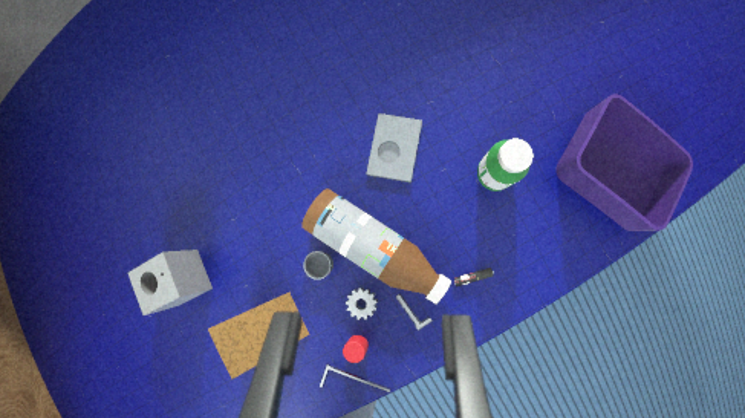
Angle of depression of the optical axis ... 82°
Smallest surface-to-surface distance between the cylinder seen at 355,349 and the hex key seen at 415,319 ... 2.3 inches
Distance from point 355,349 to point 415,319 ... 3.0 inches
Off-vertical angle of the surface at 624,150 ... 90°
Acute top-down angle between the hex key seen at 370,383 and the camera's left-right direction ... 20°
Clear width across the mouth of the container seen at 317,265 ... 1.1 inches
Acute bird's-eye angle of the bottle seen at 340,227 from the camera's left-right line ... 33°
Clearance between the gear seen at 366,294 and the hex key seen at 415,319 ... 0.8 inches
